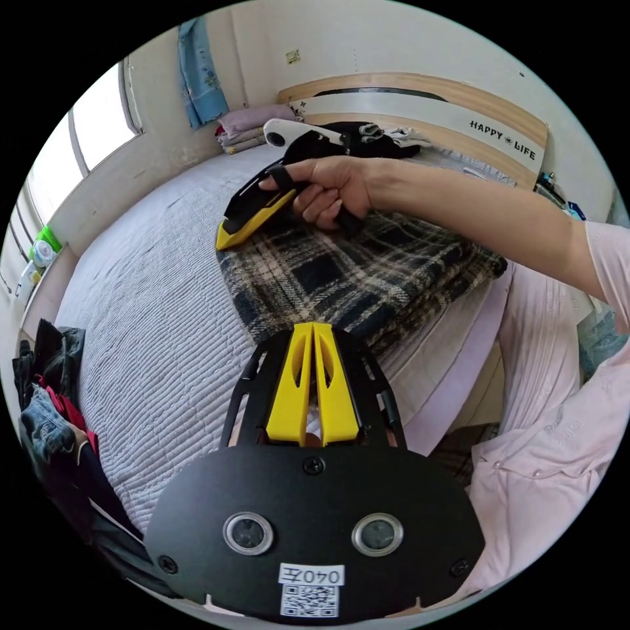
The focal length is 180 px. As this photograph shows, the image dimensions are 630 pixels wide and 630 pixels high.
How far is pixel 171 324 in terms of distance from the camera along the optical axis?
24.5 centimetres

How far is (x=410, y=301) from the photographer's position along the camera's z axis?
166mm

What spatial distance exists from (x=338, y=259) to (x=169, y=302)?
30.3 cm

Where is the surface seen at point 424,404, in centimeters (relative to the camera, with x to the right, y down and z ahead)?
(12.2, 9.7, 17.9)

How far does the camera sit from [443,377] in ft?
0.63

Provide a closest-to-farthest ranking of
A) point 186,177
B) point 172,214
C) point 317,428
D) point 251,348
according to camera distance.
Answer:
point 317,428, point 251,348, point 172,214, point 186,177

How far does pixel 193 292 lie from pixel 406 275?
32.2 cm

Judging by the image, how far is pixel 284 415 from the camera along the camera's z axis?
68 millimetres

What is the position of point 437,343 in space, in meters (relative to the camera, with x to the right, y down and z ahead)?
(0.154, 0.030, 0.210)

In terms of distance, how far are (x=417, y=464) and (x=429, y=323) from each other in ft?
0.71

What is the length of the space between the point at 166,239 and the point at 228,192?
0.28 m

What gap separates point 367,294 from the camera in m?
0.18

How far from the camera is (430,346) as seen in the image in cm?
20.8

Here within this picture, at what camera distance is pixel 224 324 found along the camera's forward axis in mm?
231

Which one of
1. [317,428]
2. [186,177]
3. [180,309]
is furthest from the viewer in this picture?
[186,177]

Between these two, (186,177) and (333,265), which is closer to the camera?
(333,265)

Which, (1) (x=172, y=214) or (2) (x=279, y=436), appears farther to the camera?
(1) (x=172, y=214)

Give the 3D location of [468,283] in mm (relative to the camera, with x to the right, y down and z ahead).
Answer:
(209, -52, 205)

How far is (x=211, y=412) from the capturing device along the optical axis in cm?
17.4

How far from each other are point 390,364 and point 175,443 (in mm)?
277

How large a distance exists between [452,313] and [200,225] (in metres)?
0.61

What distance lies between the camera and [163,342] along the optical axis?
0.23m
